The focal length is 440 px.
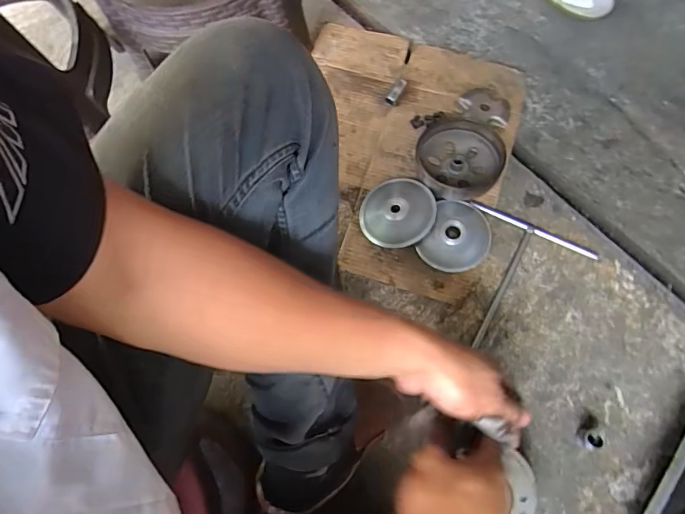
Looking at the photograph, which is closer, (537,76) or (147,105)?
(147,105)

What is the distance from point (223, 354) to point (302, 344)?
0.182 feet

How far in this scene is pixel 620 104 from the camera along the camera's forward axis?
780 mm

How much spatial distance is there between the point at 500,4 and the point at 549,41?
131 mm

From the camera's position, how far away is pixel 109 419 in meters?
0.249

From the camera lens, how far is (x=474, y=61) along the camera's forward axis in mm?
777

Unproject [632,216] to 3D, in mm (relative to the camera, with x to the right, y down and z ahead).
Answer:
(438, -61, 663)

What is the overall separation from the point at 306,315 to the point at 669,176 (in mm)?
714

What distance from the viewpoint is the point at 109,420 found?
0.249 meters

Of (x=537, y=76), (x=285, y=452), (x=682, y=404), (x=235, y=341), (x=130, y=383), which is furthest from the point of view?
(x=537, y=76)

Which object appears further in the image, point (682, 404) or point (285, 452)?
point (682, 404)

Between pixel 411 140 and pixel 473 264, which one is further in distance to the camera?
pixel 411 140

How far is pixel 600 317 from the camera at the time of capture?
61.9cm

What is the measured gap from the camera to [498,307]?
0.635 m

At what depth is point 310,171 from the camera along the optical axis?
14.09 inches

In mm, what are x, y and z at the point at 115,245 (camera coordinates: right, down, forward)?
(-130, -7, 251)

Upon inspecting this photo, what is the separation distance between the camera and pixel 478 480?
1.043 feet

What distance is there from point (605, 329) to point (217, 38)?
60.4 cm

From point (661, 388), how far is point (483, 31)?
0.670m

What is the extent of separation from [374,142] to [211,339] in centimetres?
51.6

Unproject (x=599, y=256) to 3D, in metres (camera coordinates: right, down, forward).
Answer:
(0.375, 0.000, 0.641)

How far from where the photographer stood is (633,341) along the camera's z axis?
0.605 metres

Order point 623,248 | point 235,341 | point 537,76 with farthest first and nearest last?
point 537,76 > point 623,248 > point 235,341
